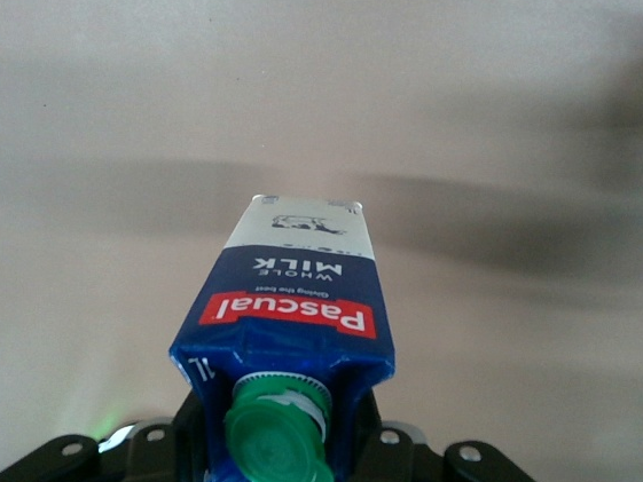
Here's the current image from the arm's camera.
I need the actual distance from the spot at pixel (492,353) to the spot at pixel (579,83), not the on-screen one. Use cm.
32.0 centimeters
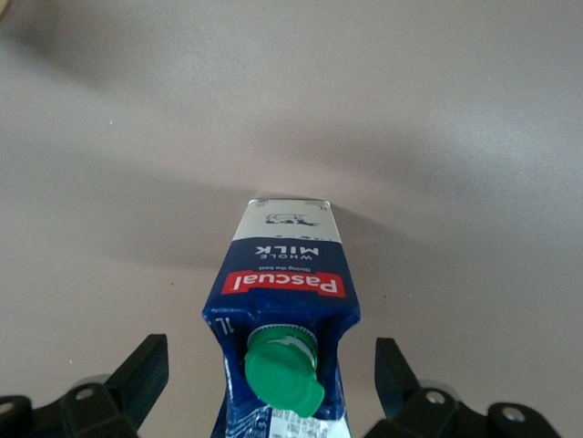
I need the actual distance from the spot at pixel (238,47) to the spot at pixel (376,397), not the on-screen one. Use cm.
38.4 centimeters
